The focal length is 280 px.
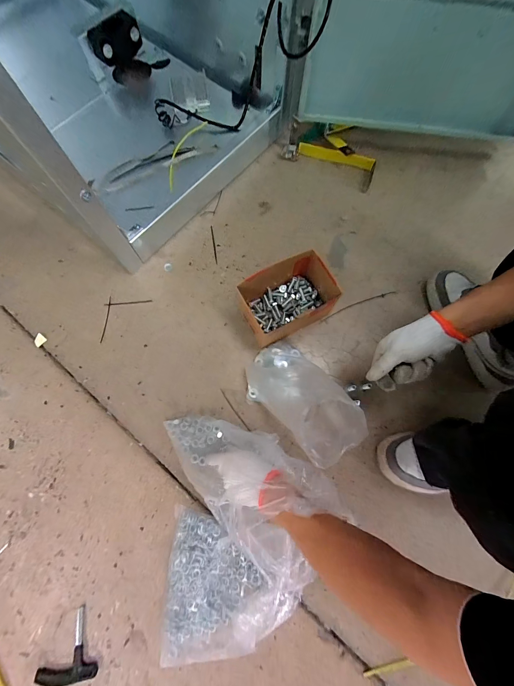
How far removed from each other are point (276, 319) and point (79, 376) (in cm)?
44.2

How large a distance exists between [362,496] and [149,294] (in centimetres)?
62.4

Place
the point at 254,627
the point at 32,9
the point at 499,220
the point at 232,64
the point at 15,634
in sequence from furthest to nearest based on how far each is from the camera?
1. the point at 32,9
2. the point at 232,64
3. the point at 499,220
4. the point at 15,634
5. the point at 254,627

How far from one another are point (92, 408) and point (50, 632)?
1.259 ft

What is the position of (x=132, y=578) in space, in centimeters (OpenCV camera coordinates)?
(-22.9, 43.1, 51.6)

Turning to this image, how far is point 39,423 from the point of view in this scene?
58.1cm

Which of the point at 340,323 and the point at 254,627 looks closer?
the point at 254,627

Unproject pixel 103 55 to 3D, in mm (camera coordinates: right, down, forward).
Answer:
(-401, -752, 738)

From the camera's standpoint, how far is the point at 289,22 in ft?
1.865

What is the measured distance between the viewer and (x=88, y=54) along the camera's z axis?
73.7 cm

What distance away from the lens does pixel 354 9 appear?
0.557 meters

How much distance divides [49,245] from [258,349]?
55.7 cm

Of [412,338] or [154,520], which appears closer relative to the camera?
[412,338]

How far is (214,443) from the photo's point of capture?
0.563 m

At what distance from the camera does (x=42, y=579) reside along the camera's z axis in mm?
515

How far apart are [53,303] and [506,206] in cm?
115.6

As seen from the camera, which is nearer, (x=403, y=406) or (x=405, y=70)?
(x=403, y=406)

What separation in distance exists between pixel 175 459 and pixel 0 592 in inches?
14.83

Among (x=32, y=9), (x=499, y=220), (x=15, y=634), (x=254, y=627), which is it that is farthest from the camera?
(x=32, y=9)

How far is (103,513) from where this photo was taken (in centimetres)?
53.8

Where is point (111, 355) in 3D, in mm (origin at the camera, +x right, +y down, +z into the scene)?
(-320, 27, 616)

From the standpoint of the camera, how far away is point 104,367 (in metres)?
0.610

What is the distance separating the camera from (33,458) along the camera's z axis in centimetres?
56.6
